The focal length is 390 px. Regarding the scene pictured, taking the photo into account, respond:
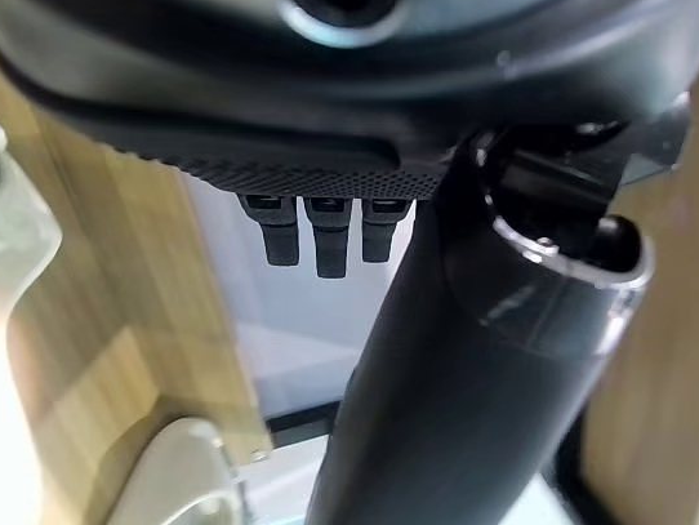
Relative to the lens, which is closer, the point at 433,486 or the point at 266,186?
the point at 433,486

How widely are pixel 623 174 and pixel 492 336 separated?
30mm

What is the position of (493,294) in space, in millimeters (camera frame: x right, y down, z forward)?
(19, 4, 50)

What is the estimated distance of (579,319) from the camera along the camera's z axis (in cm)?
4.9

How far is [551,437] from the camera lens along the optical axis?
0.192ft

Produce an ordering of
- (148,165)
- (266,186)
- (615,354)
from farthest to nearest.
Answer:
1. (148,165)
2. (615,354)
3. (266,186)

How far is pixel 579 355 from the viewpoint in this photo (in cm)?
5.1

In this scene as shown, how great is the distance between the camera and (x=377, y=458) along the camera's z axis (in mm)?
67

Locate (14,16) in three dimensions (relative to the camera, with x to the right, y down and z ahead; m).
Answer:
(-0.036, -0.026, 0.043)

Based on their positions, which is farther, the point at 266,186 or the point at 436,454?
the point at 266,186

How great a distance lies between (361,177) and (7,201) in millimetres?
192

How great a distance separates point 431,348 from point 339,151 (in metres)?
0.033

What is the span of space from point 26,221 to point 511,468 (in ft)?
0.735

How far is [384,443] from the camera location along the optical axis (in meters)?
0.065

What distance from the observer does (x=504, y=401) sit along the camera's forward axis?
55mm

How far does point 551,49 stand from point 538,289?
0.091 feet

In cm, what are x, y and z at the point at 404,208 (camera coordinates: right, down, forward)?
(1.6, -1.6, 11.6)

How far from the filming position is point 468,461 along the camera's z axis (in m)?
0.060

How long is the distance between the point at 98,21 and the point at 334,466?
0.079 meters

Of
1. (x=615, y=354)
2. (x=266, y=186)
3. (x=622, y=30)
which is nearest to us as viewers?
(x=622, y=30)

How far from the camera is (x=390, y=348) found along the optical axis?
0.064 meters

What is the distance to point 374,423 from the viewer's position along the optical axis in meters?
0.066

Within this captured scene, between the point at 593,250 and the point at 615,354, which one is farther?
the point at 615,354
